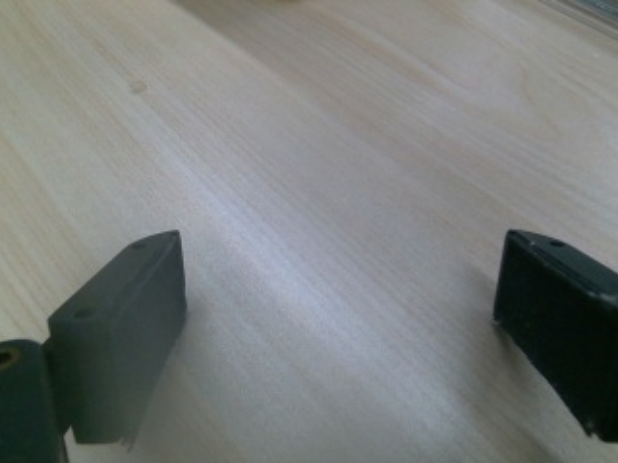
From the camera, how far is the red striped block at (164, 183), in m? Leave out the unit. Not in this picture.
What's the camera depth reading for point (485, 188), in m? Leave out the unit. 0.120
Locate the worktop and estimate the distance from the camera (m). (302, 145), 0.127 m
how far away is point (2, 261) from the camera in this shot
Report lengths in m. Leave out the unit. 0.107
